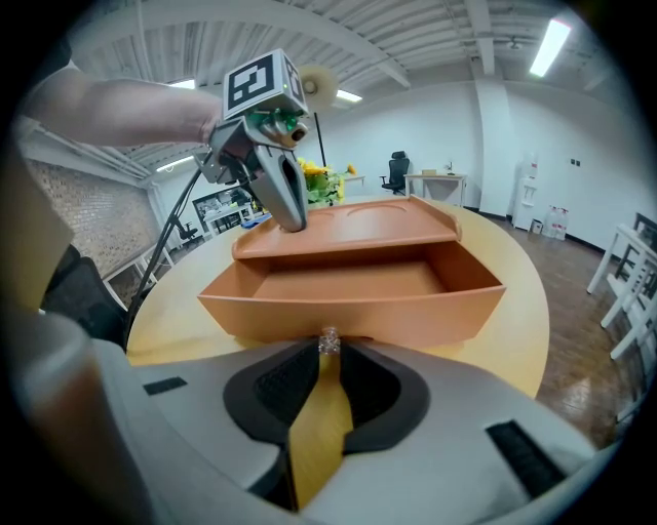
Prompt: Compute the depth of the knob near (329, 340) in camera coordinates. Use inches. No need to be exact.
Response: 4

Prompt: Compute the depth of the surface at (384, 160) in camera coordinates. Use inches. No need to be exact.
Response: 125

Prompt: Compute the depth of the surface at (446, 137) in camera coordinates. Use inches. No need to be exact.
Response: 87

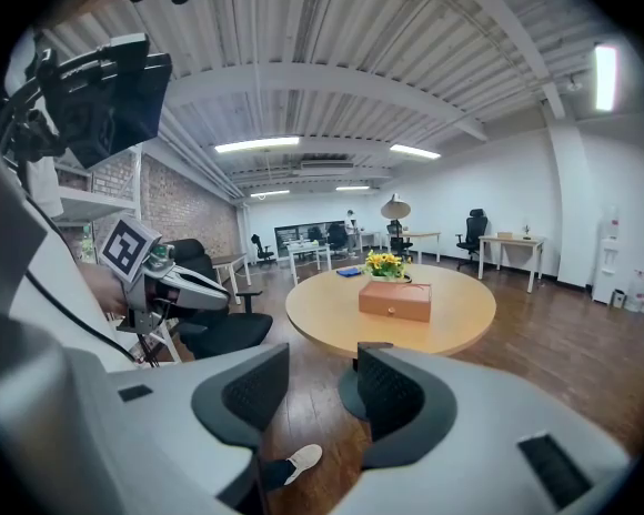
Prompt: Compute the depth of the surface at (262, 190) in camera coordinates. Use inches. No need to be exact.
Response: 202

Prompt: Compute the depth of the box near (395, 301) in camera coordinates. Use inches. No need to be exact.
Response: 19

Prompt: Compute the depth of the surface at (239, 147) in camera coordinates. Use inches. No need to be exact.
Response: 82

